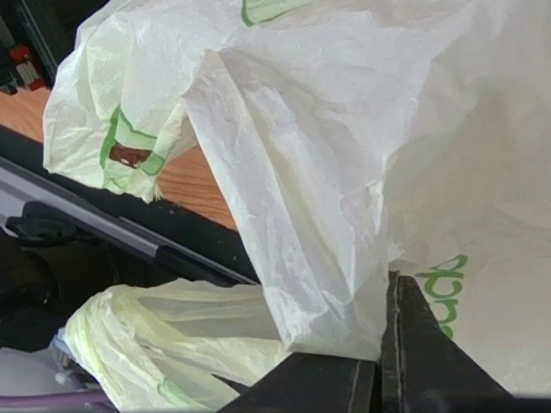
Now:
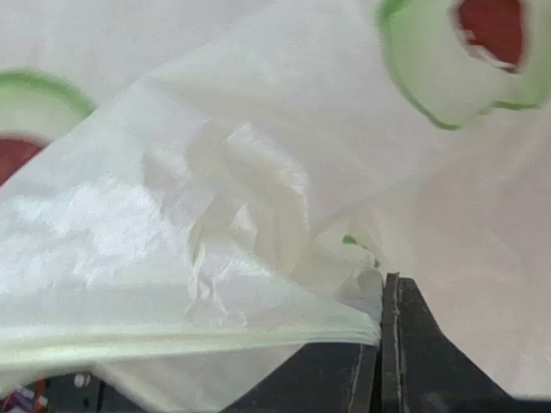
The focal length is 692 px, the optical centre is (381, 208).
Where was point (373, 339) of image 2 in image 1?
on the gripper
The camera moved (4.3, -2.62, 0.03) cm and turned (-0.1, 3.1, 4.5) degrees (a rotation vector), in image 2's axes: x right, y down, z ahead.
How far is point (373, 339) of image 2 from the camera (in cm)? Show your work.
Match in image 1: it moves with the camera, so can't triangulate
Depth ~ 10.4 cm
